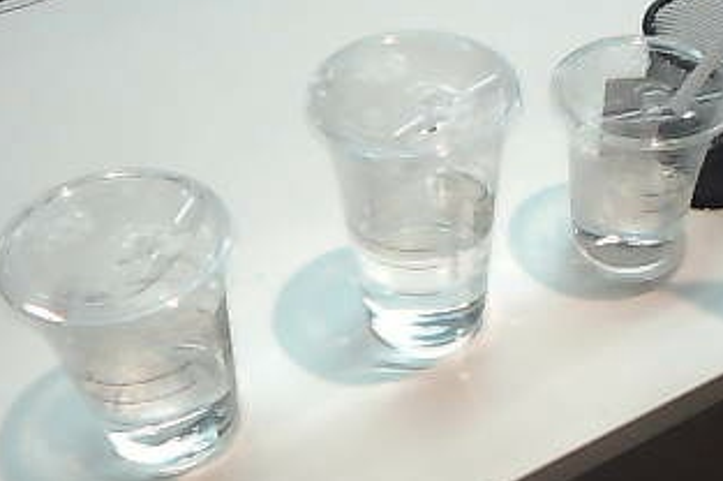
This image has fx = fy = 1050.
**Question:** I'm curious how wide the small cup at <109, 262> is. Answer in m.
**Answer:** 0.084 metres

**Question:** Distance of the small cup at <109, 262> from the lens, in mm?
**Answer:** 431 millimetres

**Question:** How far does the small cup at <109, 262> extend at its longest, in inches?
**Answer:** 5.3 inches

